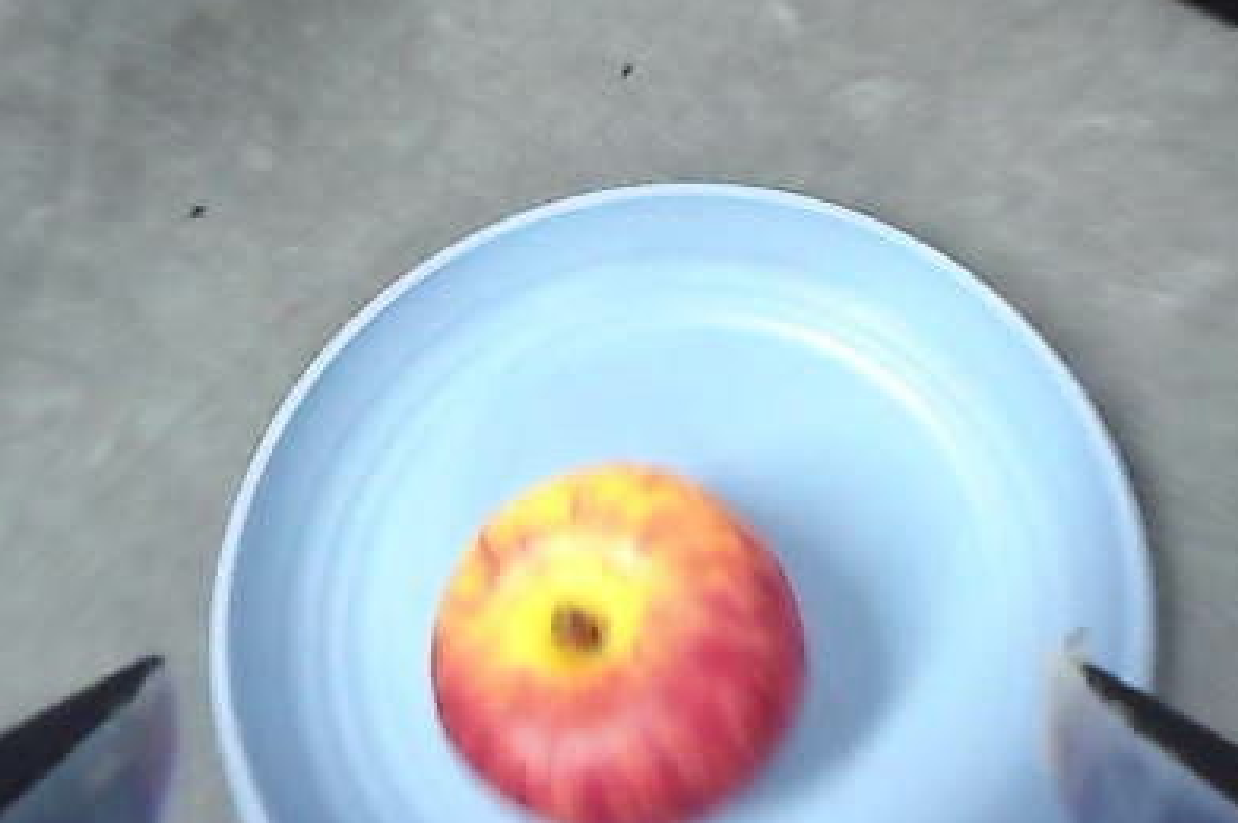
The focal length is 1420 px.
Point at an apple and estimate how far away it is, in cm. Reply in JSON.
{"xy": [619, 637], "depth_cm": 25.9}
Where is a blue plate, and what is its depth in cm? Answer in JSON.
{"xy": [774, 346], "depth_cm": 35.0}
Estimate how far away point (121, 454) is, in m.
0.36
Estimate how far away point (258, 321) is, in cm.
37.1
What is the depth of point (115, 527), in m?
0.35
